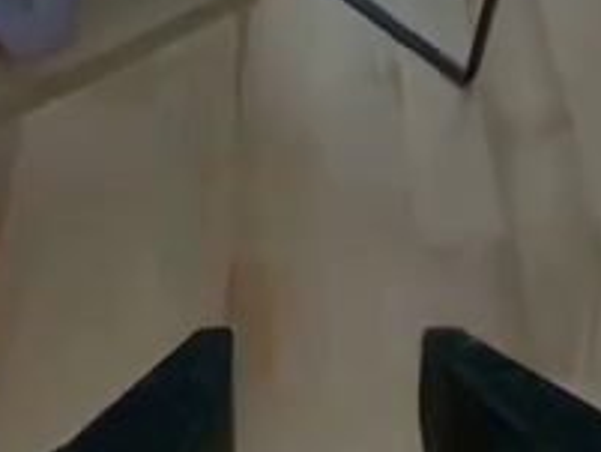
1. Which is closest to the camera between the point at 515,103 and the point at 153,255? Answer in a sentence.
When the point at 515,103 and the point at 153,255 are compared by distance to the camera, the closer is the point at 153,255.
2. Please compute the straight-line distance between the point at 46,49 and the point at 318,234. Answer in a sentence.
A string stretched from the point at 46,49 to the point at 318,234 would measure 0.213 m.
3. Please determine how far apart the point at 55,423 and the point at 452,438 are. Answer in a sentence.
The 3D distance between the point at 55,423 and the point at 452,438 comes to 0.328 m.
